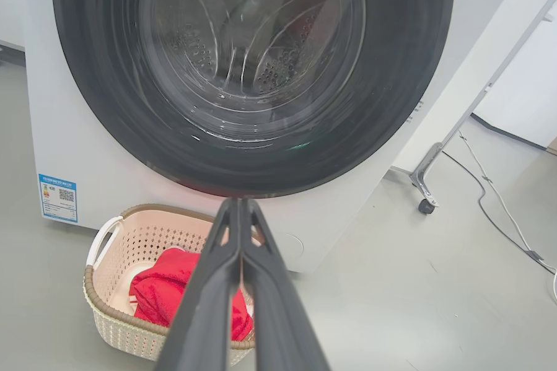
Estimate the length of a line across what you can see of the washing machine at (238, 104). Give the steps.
Actual size: about 51.4 cm
Endpoints: (30, 104), (420, 104)
Size in pixels = 420 - 30 = 390 px
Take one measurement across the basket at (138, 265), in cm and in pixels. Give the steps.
Actual size: about 20.5 cm
Endpoints: (107, 343), (163, 205)
Size in pixels = sqrt((163 - 107)^2 + (343 - 205)^2) = 149 px
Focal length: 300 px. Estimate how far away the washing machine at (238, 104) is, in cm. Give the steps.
Depth = focal length * actual size / size in pixels = 300 * 51.4 / 390 = 39.5 cm
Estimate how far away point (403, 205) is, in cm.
103.9
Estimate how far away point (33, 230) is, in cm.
53.8
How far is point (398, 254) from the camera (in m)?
0.822
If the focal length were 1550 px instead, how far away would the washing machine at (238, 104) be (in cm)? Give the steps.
Depth = focal length * actual size / size in pixels = 1550 * 51.4 / 390 = 204.3 cm
